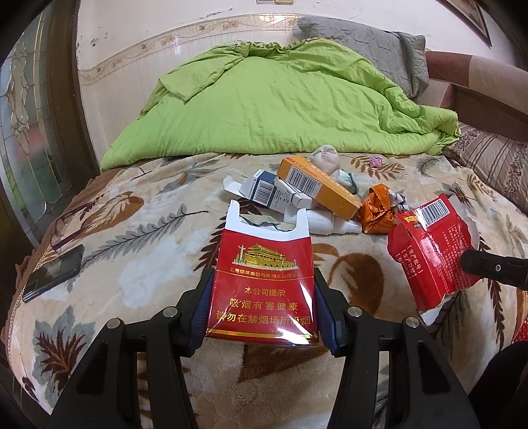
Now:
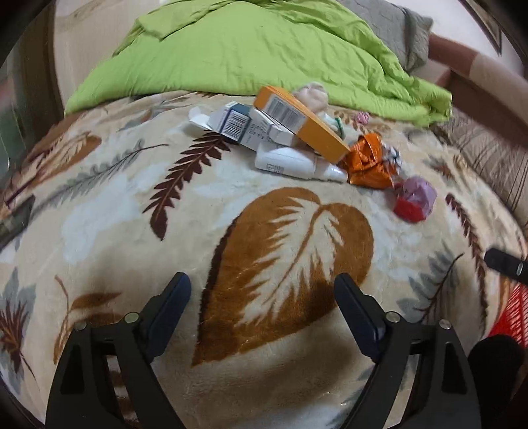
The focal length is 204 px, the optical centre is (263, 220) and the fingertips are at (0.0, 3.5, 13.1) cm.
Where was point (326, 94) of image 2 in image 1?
[337, 154]
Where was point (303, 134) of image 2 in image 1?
[320, 198]
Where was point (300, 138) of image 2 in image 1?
[318, 202]
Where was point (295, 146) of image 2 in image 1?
[315, 208]
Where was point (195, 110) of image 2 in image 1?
[228, 179]
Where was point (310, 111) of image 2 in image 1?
[325, 174]
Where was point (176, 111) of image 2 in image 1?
[210, 177]
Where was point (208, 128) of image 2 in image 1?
[241, 195]
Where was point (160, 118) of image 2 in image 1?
[197, 185]
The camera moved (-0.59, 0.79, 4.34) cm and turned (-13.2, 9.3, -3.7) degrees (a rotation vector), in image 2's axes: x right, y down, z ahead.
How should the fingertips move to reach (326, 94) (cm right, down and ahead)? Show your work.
Match in image 1: (337, 154)
Lens distortion: too large to triangulate
Depth by eye ≈ 19.3 cm
Right of the camera ≈ 7.3 cm
Down from the camera ≈ -14.4 cm
From the fingertips = (right, down, depth) − fingertips = (7.3, -14.4, 19.3) − (0.0, 3.5, 13.1) = (7.3, -17.9, 6.2) cm
Between the fingers? no
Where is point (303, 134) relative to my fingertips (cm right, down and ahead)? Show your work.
Match in image 1: (320, 198)
Lens distortion: too large to triangulate
Depth by eye ≈ 17.4 cm
Right of the camera ≈ 3.8 cm
Down from the camera ≈ -7.9 cm
From the fingertips = (right, down, depth) − fingertips = (3.8, -7.9, 17.4) − (0.0, 3.5, 13.1) = (3.8, -11.4, 4.3) cm
Between the fingers? no
